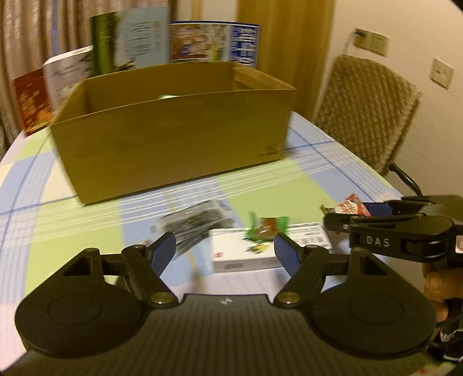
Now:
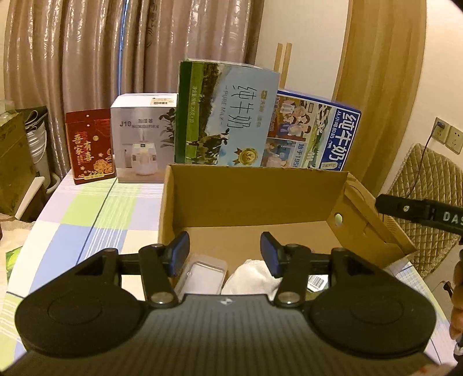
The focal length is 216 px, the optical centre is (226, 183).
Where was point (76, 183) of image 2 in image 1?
[25, 135]
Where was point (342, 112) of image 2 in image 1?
[238, 27]
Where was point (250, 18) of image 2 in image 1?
out of view
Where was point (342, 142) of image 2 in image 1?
[246, 53]
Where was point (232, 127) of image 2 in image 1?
[136, 55]
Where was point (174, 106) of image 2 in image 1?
[89, 50]
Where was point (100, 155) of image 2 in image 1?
[41, 106]
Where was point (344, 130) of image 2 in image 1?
[246, 42]
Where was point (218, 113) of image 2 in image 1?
[122, 47]
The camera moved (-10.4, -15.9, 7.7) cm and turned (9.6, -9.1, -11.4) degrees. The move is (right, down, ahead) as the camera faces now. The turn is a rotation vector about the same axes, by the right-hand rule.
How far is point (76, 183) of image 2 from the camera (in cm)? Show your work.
Same point in image 1: (25, 135)
Lens distortion: too large to triangulate
Estimated depth ~ 42.0 cm
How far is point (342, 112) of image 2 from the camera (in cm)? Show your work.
Same point in image 1: (238, 27)
Lens distortion: too large to triangulate
Estimated depth ~ 49.6 cm
